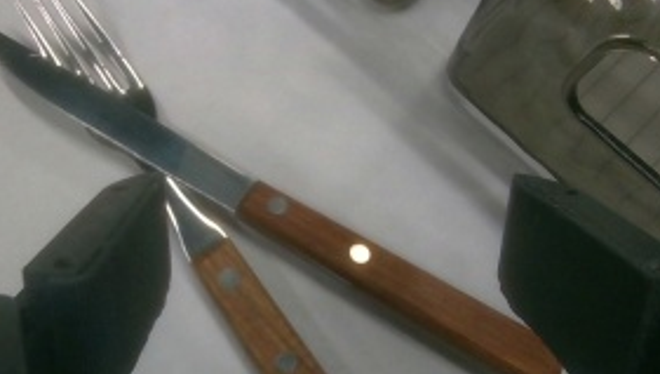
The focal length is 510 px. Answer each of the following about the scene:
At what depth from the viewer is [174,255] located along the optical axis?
6.01 inches

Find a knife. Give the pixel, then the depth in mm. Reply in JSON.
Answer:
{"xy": [261, 205], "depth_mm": 147}

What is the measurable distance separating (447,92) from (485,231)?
49mm

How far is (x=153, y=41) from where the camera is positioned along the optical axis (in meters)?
0.175

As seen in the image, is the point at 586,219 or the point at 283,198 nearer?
the point at 586,219

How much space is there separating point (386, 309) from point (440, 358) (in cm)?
2.0

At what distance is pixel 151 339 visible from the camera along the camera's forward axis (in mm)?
145

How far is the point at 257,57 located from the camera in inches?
6.93

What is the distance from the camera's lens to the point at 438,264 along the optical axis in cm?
15.8

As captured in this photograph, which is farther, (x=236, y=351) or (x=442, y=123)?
(x=442, y=123)

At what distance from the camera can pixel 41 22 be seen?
17.3 centimetres

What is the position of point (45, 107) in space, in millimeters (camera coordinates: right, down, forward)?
(-96, -27, 164)

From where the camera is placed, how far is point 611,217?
3.30 inches

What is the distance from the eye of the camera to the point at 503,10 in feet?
0.450

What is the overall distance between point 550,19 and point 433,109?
53 mm

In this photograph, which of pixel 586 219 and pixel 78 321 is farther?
pixel 586 219

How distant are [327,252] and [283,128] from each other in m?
0.047

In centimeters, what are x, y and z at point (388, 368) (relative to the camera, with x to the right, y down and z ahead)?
(1.6, 5.1, 14.8)

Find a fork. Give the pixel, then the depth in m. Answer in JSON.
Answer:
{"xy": [179, 205], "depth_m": 0.156}
